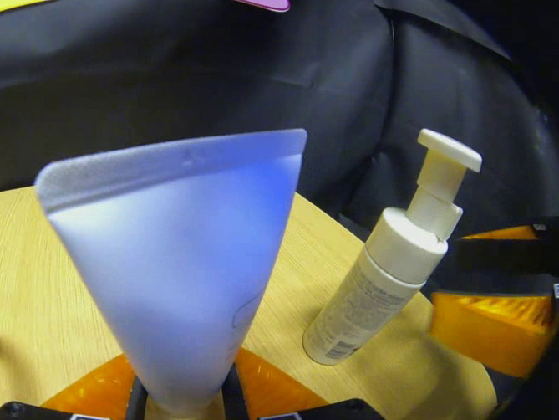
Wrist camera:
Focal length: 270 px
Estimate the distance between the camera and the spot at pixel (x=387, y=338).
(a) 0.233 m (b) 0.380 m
(a)
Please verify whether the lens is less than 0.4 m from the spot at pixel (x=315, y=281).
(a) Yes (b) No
(a)
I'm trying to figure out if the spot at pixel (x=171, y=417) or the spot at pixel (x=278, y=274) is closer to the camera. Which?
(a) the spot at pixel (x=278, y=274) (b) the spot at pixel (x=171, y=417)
(b)
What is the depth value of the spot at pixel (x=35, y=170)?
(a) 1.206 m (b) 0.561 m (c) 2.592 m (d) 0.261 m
(d)
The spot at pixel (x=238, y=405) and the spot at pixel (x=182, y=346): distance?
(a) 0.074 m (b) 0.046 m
(b)
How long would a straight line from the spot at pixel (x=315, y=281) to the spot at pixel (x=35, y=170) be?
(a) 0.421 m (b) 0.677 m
(a)
